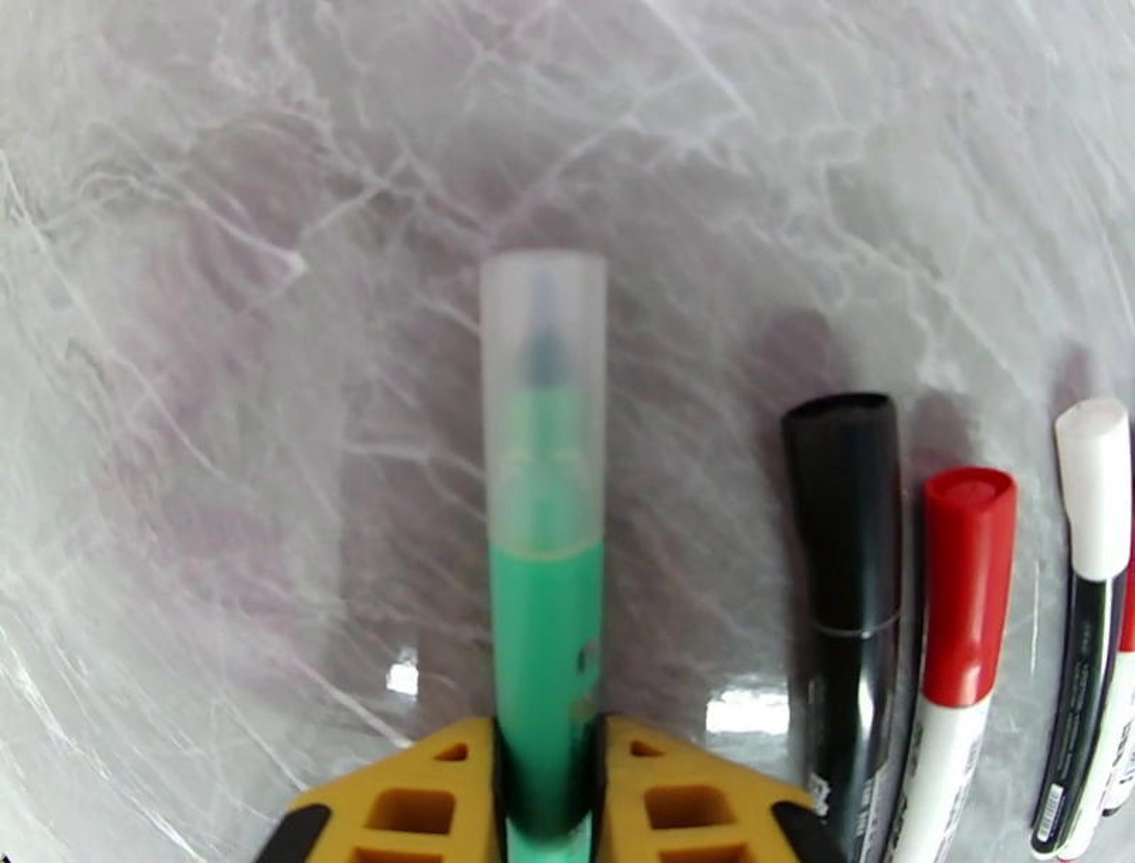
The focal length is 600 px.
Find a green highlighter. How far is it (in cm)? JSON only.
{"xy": [541, 298], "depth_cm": 6.9}
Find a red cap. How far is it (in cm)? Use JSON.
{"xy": [971, 501], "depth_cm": 6.9}
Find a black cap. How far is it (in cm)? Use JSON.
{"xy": [842, 439], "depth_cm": 6.6}
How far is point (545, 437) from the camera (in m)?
0.072
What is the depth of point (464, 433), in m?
0.083
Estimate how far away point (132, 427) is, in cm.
8.5
